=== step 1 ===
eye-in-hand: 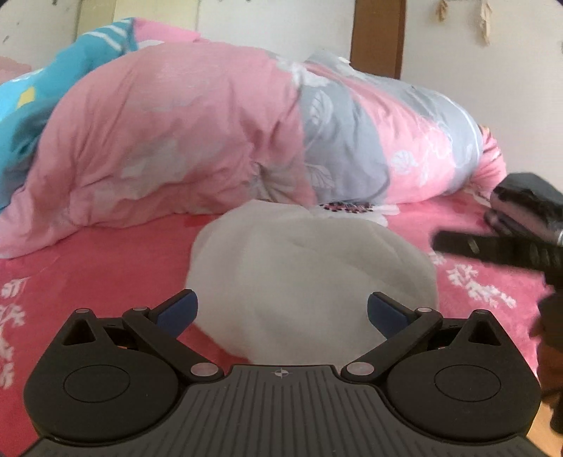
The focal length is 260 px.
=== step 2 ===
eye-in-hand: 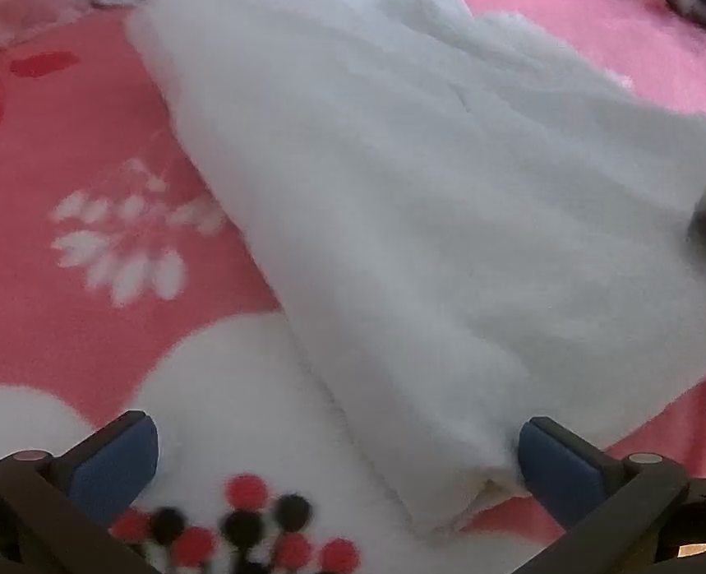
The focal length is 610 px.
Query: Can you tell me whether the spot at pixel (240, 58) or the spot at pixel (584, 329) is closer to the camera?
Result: spot at pixel (584, 329)
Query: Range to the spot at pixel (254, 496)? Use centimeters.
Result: 14.3
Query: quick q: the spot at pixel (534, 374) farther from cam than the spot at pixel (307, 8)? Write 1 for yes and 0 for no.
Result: 0
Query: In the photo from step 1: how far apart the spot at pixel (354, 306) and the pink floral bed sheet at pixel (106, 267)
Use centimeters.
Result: 30.0
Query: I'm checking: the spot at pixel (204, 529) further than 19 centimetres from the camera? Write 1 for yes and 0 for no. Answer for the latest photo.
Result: 0
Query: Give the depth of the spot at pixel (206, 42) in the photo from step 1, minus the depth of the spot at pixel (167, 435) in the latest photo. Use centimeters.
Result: 18.7
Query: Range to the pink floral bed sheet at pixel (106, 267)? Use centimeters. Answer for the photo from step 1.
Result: 28.5
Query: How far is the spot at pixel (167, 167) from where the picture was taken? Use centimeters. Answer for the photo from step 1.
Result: 34.4
